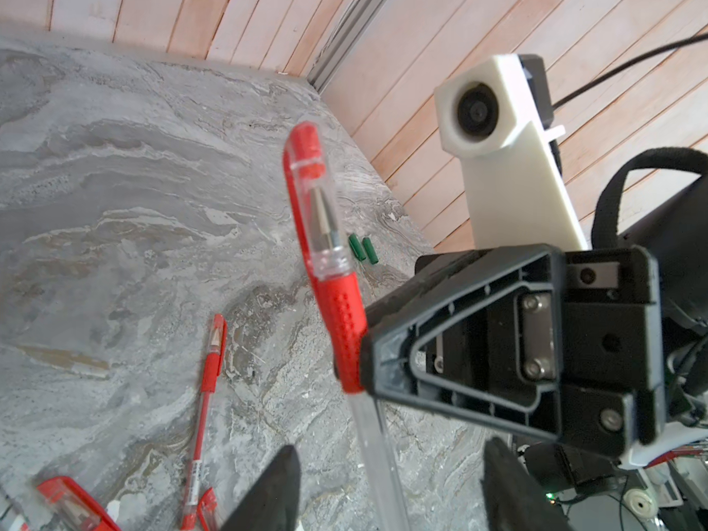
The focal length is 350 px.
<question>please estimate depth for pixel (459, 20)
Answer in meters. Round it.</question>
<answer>0.62 meters, roughly.</answer>
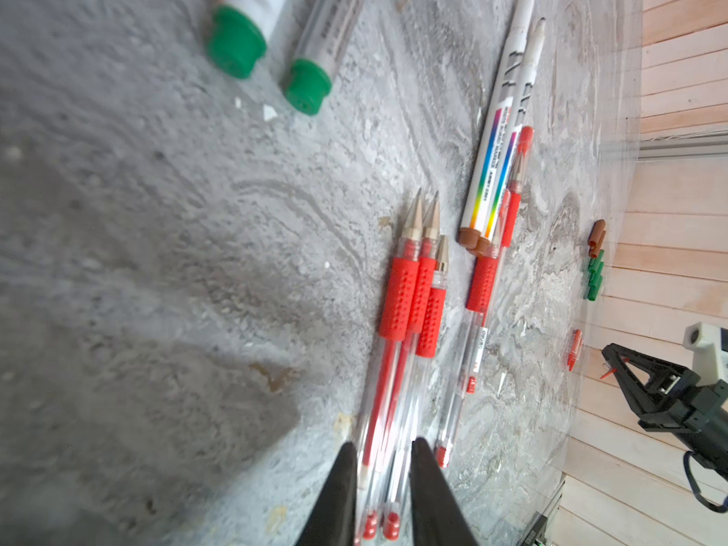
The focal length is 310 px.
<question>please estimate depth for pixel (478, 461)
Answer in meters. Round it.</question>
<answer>0.22 meters, roughly.</answer>
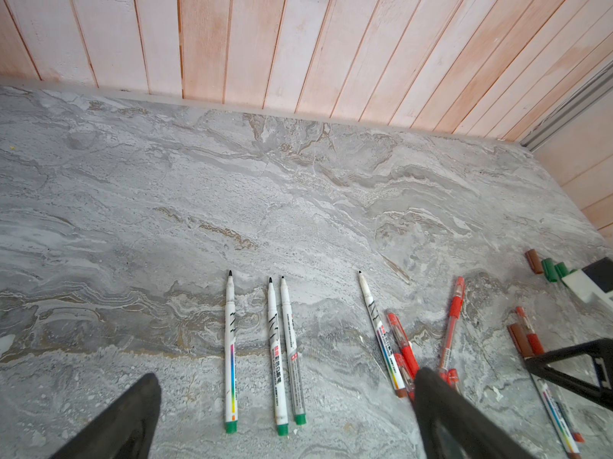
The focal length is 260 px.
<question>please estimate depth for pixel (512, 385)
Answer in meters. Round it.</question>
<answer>0.33 meters, roughly.</answer>
